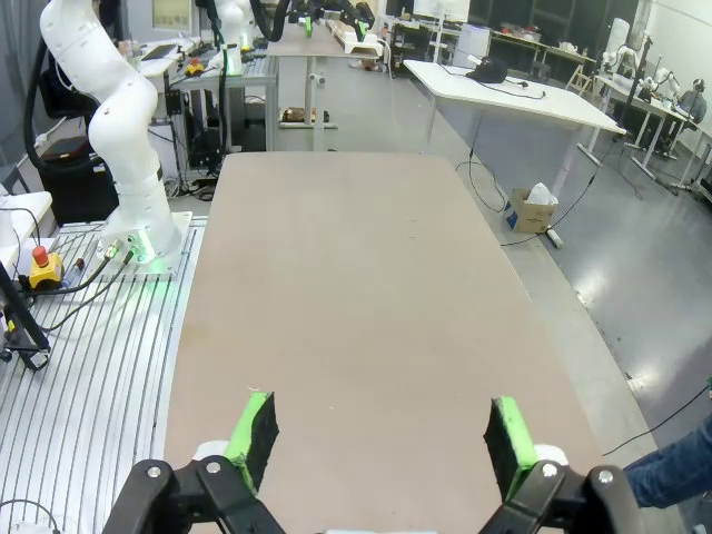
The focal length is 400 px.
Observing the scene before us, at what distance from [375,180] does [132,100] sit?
1.894 ft

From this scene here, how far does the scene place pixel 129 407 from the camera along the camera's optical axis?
60.5 cm

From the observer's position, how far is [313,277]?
0.68 m

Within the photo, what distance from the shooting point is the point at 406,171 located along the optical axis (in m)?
0.98

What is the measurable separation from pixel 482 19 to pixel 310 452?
6786mm

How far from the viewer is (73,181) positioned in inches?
73.82

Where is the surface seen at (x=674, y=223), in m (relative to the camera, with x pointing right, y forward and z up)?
(3.008, 2.854, 0.531)

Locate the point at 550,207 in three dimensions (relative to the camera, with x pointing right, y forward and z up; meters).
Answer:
(1.233, 2.277, 0.455)

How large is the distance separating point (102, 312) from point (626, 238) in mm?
3187

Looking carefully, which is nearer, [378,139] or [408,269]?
[408,269]

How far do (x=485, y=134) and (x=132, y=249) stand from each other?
11.478 feet

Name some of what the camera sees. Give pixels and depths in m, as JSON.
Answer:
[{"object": "table", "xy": [356, 288], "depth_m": 0.671}]

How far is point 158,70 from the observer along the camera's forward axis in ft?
6.27

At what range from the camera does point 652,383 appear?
5.266ft

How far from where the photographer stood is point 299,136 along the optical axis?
9.988 ft

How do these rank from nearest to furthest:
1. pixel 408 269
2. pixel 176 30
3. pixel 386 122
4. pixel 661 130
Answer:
pixel 408 269 < pixel 176 30 < pixel 386 122 < pixel 661 130

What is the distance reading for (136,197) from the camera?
2.515 feet

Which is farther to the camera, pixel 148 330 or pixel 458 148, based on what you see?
pixel 458 148
